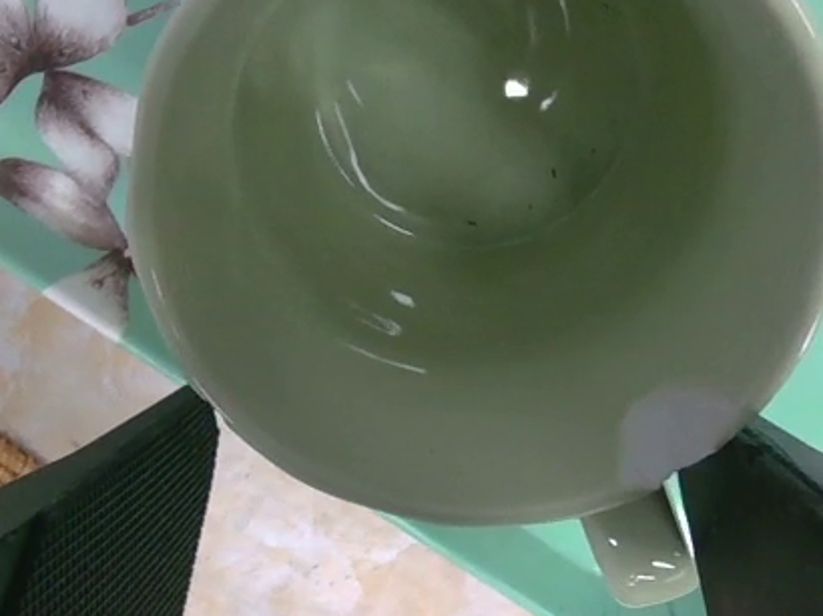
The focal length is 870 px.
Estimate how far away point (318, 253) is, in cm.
14.0
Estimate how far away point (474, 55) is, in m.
0.15
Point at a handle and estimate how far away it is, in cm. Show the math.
Position in the image: (639, 544)
Edges: (601, 569), (683, 537)
Apparent size = √((683 - 601)² + (569 - 537)²) = 88 px
Physical size ≈ 1.4 cm
Distance = focal length · physical size / apparent size = 870 · 1.4 / 88 = 13.8 cm
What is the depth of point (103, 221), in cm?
19.8
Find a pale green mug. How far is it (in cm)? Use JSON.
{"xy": [490, 199], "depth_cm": 15.7}
